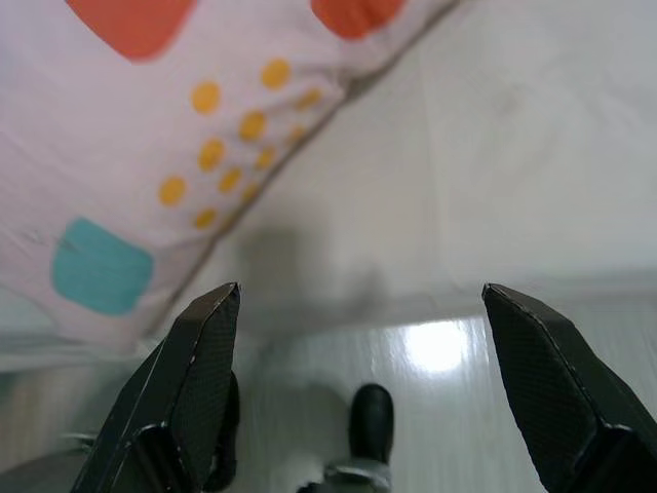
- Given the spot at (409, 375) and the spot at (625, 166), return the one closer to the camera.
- the spot at (625, 166)
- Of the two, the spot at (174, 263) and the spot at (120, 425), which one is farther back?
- the spot at (174, 263)
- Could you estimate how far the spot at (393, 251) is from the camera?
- 0.270 m
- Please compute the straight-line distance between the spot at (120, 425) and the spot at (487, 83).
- 0.286 m
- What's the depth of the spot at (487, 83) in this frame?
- 0.277 m
